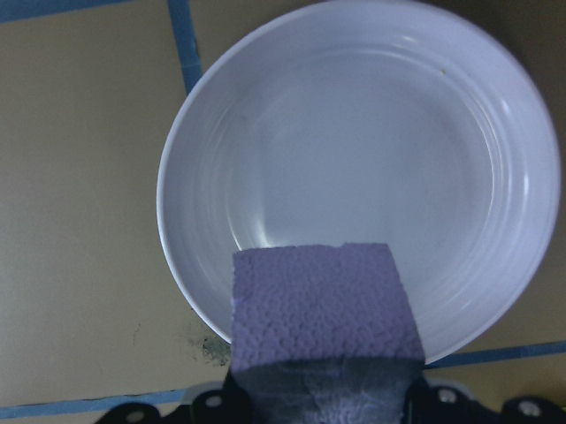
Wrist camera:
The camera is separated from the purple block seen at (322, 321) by 11 cm.
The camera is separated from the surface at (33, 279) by 25 cm.
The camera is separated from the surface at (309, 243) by 24 cm.
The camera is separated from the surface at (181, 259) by 22 cm.
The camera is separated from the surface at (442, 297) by 24 cm.
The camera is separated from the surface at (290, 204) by 23 cm.
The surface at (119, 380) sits 27 cm from the camera.
